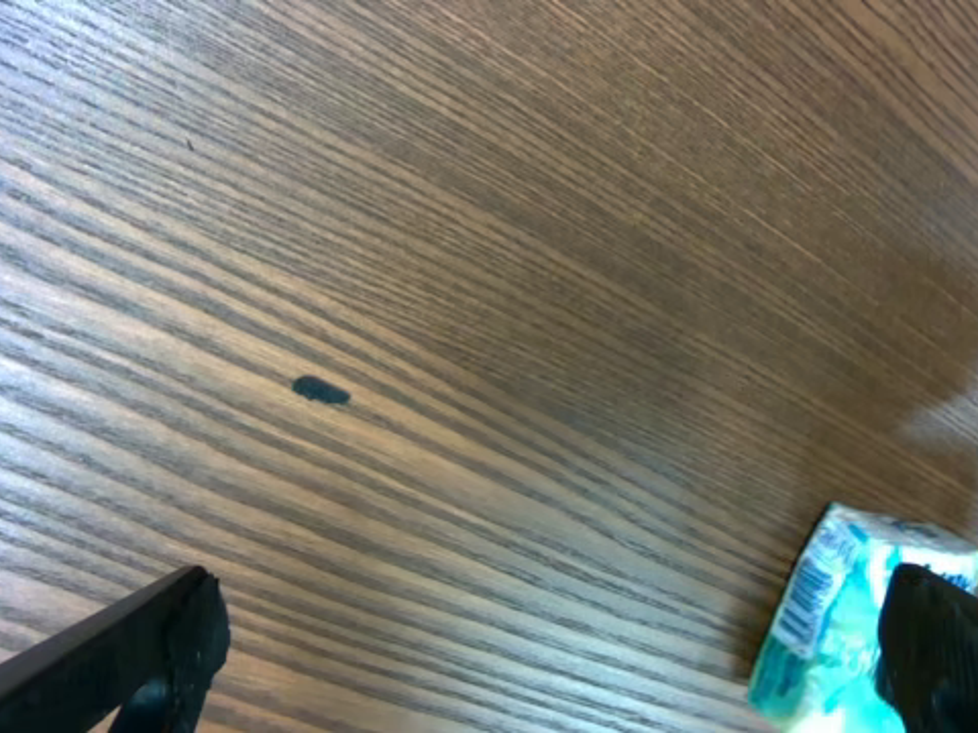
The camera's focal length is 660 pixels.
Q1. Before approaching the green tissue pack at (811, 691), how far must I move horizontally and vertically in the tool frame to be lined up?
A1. Right by 7.7cm; down by 9.9cm.

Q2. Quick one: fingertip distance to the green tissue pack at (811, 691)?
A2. About 14.0cm.

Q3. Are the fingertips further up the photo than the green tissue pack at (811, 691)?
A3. Yes.

